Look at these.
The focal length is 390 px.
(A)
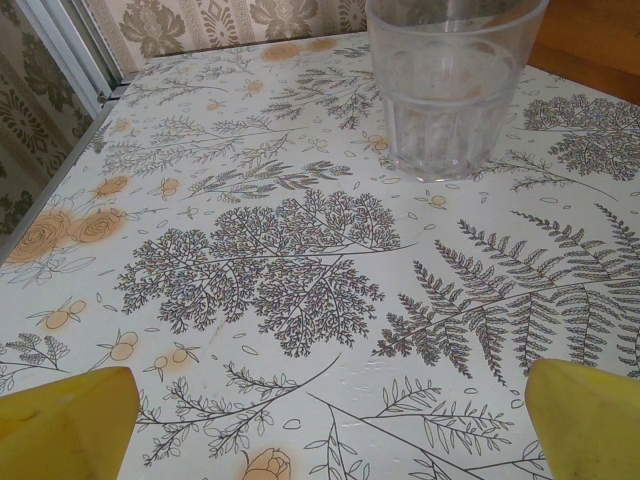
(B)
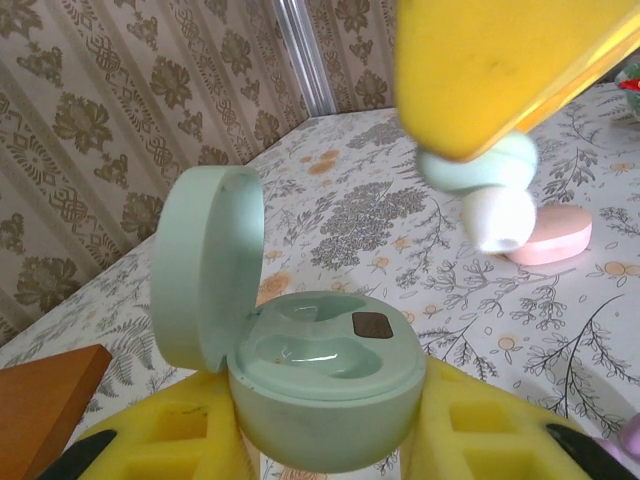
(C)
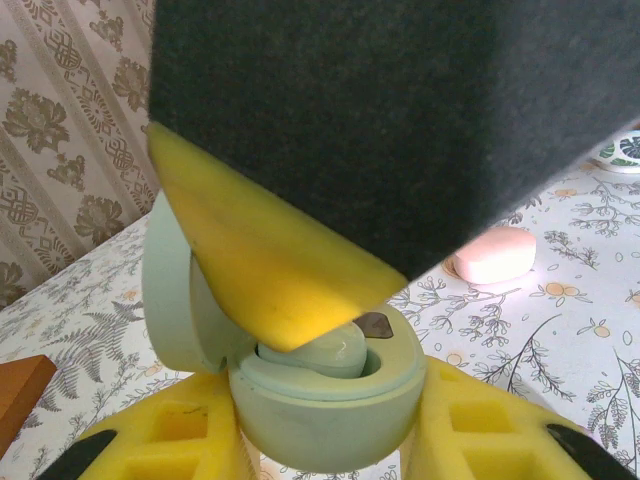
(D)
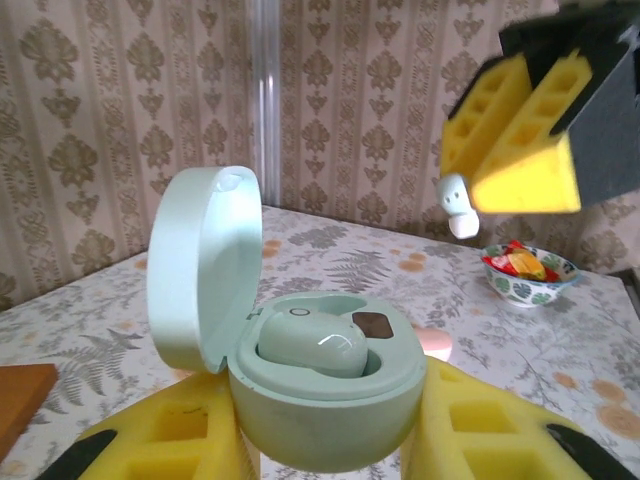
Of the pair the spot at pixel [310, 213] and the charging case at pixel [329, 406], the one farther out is the spot at pixel [310, 213].
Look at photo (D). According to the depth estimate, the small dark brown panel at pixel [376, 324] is 8.9 cm from the camera.
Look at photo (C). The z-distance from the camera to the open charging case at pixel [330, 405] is 6.0 cm.
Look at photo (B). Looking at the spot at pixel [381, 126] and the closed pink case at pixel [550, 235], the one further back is the spot at pixel [381, 126].
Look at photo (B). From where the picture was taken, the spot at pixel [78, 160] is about 47.2 cm away.
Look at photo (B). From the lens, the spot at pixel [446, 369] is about 8.0 cm away.
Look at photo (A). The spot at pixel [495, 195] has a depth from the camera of 22.0 cm.
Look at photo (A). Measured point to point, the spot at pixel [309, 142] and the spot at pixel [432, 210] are 10.6 cm apart.
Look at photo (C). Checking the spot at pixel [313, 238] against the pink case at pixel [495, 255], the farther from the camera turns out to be the pink case at pixel [495, 255].
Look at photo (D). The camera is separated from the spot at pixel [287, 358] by 7.0 cm.
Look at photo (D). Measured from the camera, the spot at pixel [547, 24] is 16.8 cm away.
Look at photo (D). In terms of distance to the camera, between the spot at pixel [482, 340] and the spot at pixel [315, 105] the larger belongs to the spot at pixel [315, 105].
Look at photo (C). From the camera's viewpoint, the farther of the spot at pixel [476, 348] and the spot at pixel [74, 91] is the spot at pixel [74, 91].
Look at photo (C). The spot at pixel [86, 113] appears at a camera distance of 49.5 cm.
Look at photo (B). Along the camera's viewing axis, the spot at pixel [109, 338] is 36.2 cm out.
